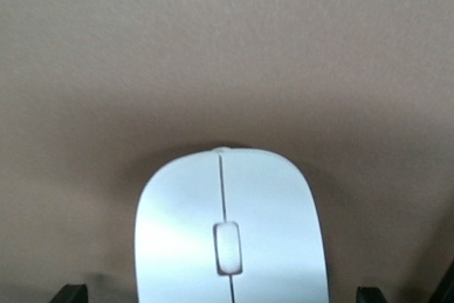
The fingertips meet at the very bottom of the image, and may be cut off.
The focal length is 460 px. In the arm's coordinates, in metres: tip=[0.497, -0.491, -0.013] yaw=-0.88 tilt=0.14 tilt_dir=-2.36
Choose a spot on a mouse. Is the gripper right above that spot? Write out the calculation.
Mouse: at (231, 260)
Spot straight below the gripper: (223, 297)
Gap right in the picture ≈ 0.003 m
Gap up in the picture ≈ 0.023 m
Picture right, in the arm's axes = (cos(yaw), sin(yaw)) = (cos(-0.88), sin(-0.88)) = (0.637, -0.771)
Picture up, in the arm's axes = (-sin(yaw), cos(yaw)) = (0.771, 0.637)
Move = gap right × picture right + gap up × picture up = 0.003 × (0.637, -0.771) + 0.023 × (0.771, 0.637) = (0.020, 0.012) m
New position = tip + move = (0.497, -0.491) + (0.020, 0.012) = (0.517, -0.479) m
Length of the move = √(0.020² + 0.012²) = 0.023 m
Lined up (within 0.02 m)? 0.023 ≥ 0.02, so no
